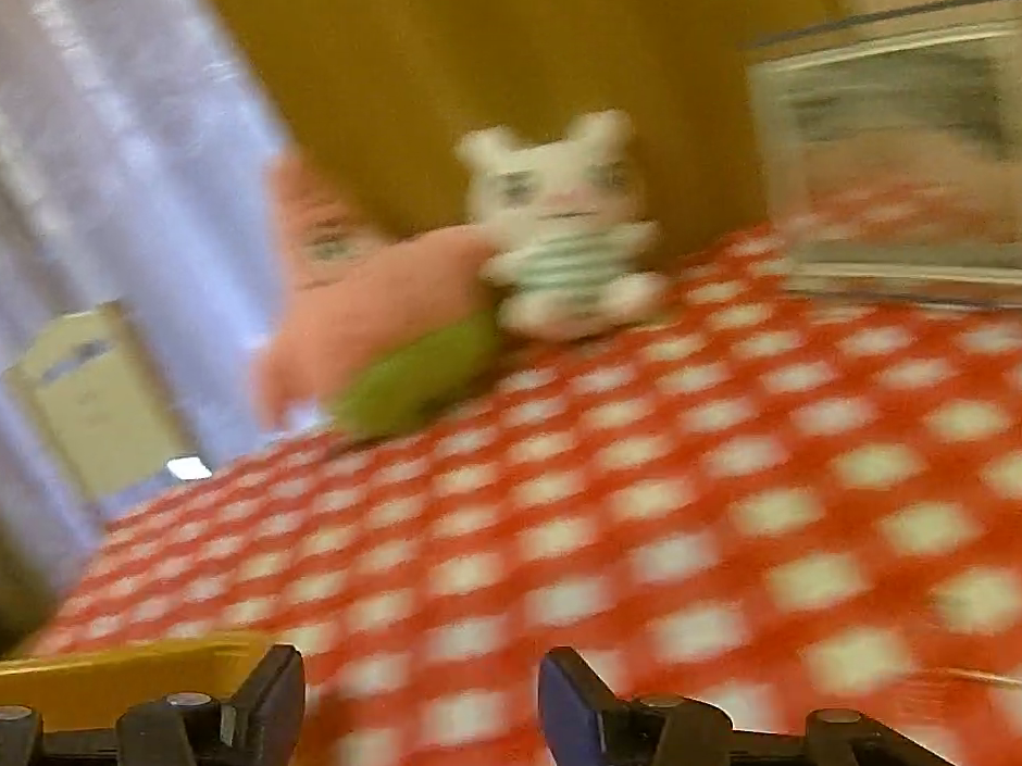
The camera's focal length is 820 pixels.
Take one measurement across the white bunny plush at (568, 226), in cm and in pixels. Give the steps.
Real size ≈ 11.3 cm
Edge pixels: (493, 242), (635, 212)
Size in pixels = √((635 − 493)² + (242 − 212)²) = 145 px
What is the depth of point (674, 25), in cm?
57.6
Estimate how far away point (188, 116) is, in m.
1.45
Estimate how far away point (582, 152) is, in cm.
58.2
